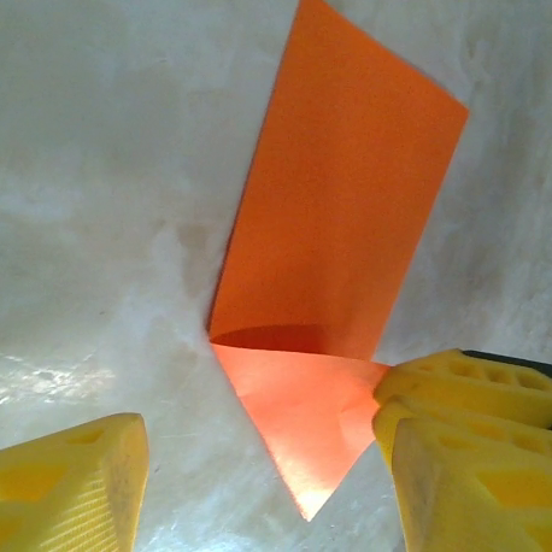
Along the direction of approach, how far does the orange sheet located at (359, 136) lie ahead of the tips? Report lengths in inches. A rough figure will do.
approx. 4 inches

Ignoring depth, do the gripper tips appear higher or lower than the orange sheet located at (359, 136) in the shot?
lower

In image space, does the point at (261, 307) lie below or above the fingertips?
above

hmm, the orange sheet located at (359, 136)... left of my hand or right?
right

